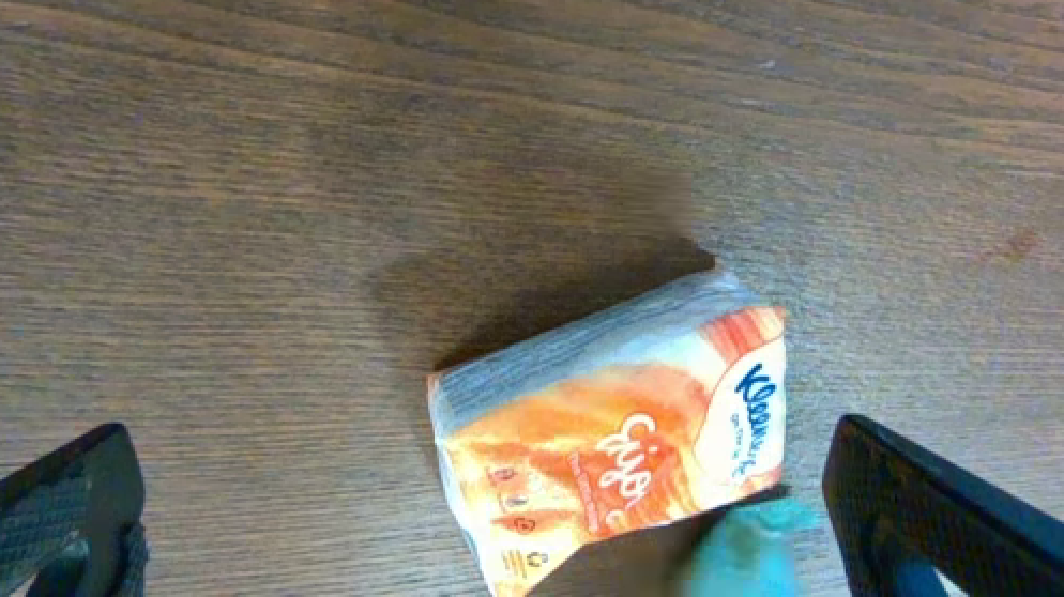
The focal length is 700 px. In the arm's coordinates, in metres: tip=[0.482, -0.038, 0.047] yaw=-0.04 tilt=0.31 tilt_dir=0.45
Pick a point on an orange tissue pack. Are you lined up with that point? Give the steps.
Orange tissue pack: at (615, 437)
Where the gripper would land: (409, 294)
Offset right in the image ≈ 0.036 m
Offset up in the image ≈ -0.023 m
Image right, in the arm's axes = (cos(yaw), sin(yaw)) = (cos(-0.04), sin(-0.04)) = (0.999, -0.040)
Image up, in the arm's axes = (-sin(yaw), cos(yaw)) = (0.040, 0.999)
Move = offset right × image right + offset up × image up = 0.036 × (0.999, -0.040) + (-0.023) × (0.040, 0.999) = (0.035, -0.024) m
Goal = tip + move = (0.482, -0.038) + (0.035, -0.024) = (0.517, -0.062) m
Distance to move = √(0.035² + (-0.024)²) = 0.042 m
Lined up (within 0.02 m)? 0.042 ≥ 0.02, so no
